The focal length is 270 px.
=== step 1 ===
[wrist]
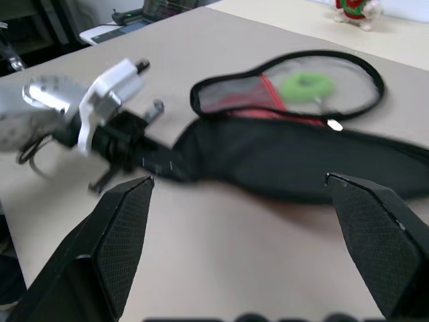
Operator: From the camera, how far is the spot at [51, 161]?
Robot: 34.2 cm
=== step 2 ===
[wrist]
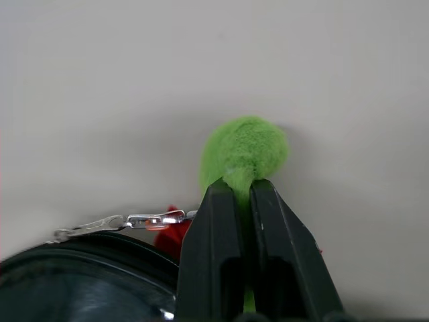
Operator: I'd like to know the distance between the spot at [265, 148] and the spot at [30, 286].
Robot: 10.8 cm
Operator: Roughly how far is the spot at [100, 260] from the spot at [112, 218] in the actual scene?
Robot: 1.9 cm
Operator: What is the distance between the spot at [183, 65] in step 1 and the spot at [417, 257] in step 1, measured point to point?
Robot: 47.7 cm
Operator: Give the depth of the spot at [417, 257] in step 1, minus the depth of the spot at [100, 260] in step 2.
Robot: -4.2 cm
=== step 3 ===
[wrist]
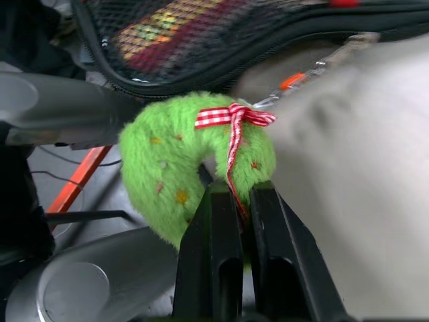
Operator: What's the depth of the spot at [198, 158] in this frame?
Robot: 10.4 cm
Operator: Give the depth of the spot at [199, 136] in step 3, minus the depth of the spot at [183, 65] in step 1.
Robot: -38.1 cm
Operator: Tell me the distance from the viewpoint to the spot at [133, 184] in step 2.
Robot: 11.9 cm
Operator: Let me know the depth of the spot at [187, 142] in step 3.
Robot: 10.3 cm
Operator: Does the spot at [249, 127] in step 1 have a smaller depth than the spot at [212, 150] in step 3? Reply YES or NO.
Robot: NO
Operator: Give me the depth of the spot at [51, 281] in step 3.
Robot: 23.2 cm
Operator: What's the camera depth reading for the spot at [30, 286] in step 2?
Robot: 10.6 cm
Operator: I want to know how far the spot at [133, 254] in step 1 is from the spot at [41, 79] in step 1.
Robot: 29.9 cm
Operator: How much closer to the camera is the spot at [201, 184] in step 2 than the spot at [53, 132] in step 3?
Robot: 21.9 cm
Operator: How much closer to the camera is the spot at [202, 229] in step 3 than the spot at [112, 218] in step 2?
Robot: 4.4 cm
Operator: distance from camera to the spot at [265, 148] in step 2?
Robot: 8.7 cm
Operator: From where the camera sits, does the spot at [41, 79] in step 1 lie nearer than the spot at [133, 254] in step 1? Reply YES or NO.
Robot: NO
